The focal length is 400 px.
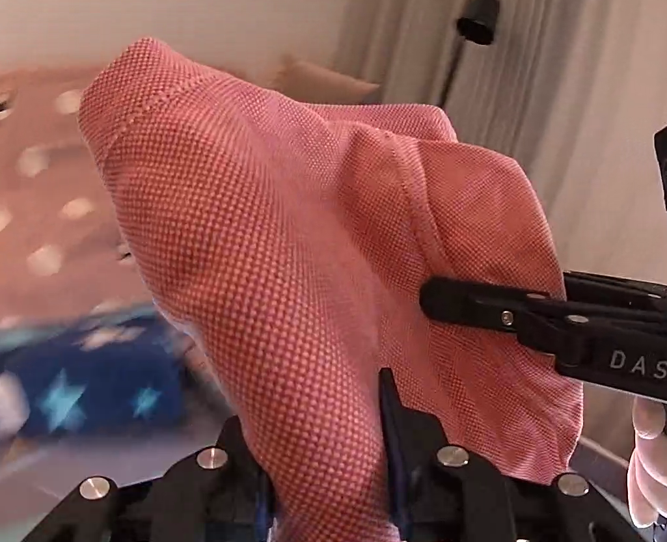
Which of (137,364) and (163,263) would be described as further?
(137,364)

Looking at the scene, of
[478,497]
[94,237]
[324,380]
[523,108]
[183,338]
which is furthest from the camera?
[523,108]

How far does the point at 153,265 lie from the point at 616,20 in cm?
132.5

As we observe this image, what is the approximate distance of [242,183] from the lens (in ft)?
0.346

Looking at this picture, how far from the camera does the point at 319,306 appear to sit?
10.5 cm

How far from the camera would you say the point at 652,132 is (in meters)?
0.804

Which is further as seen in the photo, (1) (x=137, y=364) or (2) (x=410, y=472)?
(1) (x=137, y=364)

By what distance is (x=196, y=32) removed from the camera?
1.073 m

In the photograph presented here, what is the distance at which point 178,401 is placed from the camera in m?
0.409

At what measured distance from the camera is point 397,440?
91 millimetres

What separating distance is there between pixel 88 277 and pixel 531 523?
0.806 meters

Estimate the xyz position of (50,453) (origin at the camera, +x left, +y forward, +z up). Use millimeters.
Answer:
(308, 320, -195)

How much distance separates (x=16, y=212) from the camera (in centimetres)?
67.1

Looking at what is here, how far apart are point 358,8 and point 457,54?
1.695ft

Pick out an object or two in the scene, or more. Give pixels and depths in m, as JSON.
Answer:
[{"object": "coral-pink waffle-knit small garment", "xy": [275, 261], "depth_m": 0.100}, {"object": "navy star-patterned plush roll", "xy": [54, 391], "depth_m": 0.336}]

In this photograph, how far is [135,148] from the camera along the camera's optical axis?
0.339ft

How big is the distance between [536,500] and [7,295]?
0.774m

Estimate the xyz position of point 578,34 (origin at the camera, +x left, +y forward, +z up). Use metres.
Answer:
(-0.721, 0.867, 0.704)
